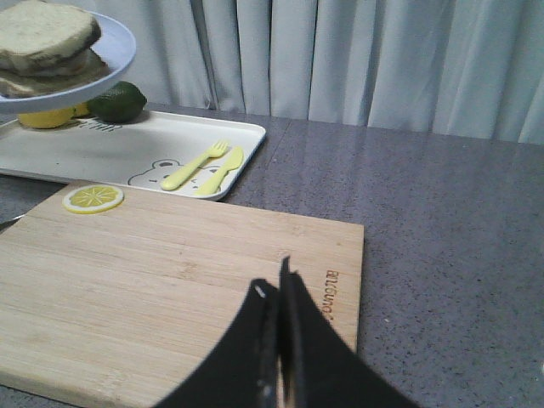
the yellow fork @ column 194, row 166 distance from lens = 54.8 cm
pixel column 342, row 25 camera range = 68.0 cm
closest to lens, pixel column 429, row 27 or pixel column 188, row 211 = pixel column 188, row 211
